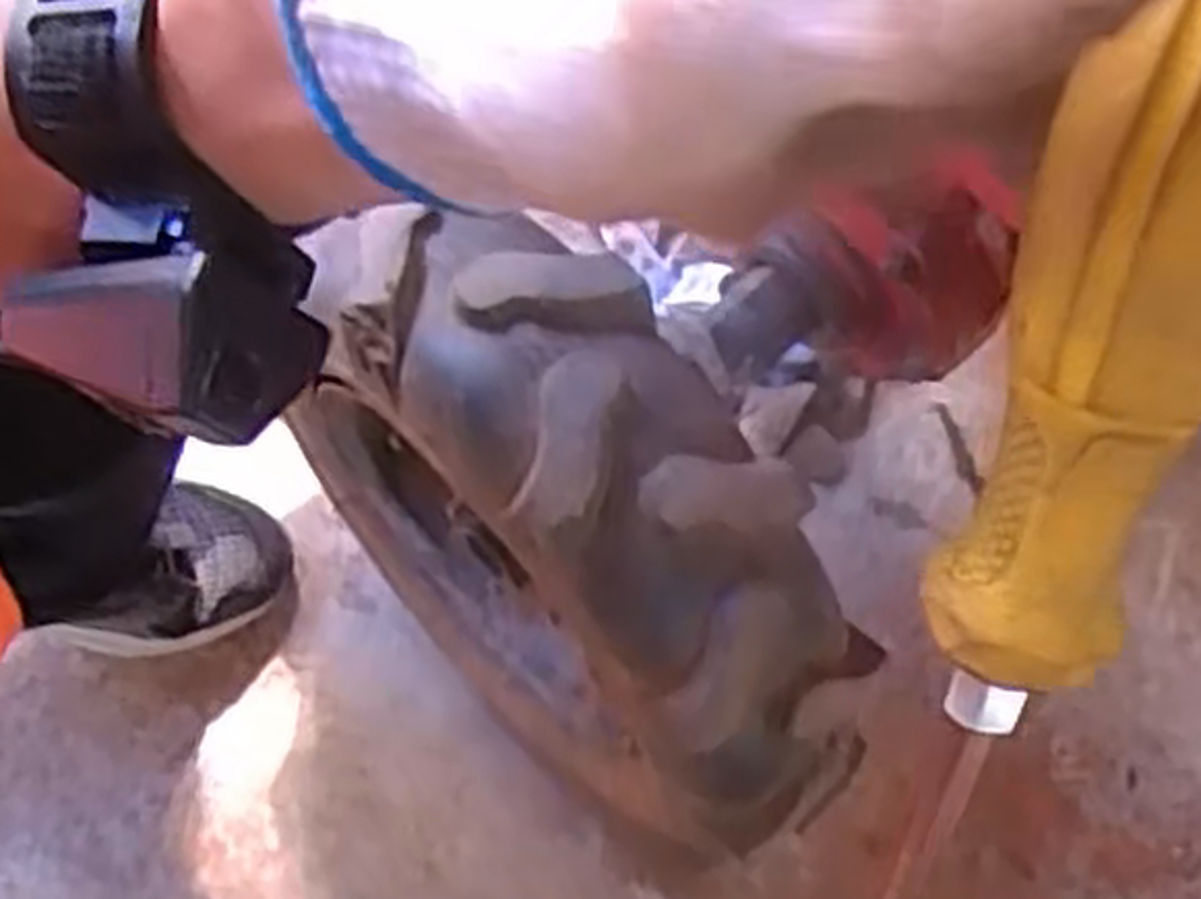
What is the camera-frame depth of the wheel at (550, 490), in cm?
69.2
